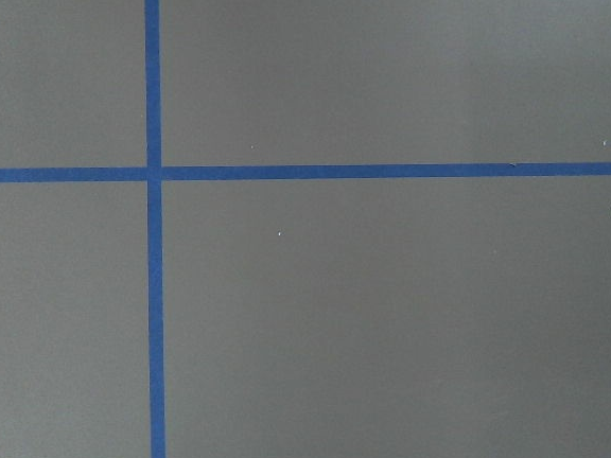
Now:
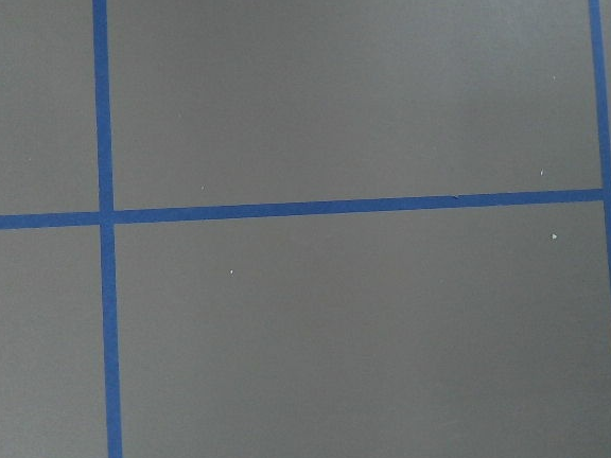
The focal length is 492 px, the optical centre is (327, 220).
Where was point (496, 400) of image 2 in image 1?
[548, 377]
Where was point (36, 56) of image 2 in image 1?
[86, 5]
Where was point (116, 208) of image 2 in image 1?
[164, 164]
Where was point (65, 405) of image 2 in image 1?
[108, 363]
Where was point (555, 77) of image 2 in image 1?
out of view
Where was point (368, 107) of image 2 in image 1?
[425, 68]
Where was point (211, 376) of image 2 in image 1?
[256, 340]
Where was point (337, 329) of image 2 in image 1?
[386, 297]
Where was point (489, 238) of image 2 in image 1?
[547, 209]
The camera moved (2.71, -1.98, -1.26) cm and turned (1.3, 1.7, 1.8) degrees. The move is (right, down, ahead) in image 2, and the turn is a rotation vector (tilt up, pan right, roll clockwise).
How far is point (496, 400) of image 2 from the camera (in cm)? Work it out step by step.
Match in image 1: (548, 377)
Lens distortion: small
Without the rotation = (548, 377) rotated by (-1.3, -1.7, -1.8) degrees = (537, 380)
Disparity in x = 537 − 496 = 41 px
Pixels from centre = 537 − 327 = 210 px
Depth = (focal length × move right − pixels from centre × move ahead) ÷ disparity = (492 × 2.71 − 210 × (-1.26)) ÷ 41 = (1333.32 − (-264.6)) ÷ 41 = 1597.92 ÷ 41 = 39.0 cm
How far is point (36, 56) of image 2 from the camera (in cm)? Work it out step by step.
Match in image 1: (86, 5)
Lens distortion: small
Without the rotation = (86, 5) rotated by (-1.3, -1.7, -1.8) degrees = (63, 23)
Disparity in y = 23 − 56 = -33 px
Pixels from centre = 23 − 220 = -197 px
Depth = (focal length × move down − pixels from centre × move ahead) ÷ disparity = (492 × (-1.98) − (-197) × (-1.26)) ÷ (-33) = (-974.16 − 248.22) ÷ (-33) = -1222.38 ÷ (-33) = 37.0 cm
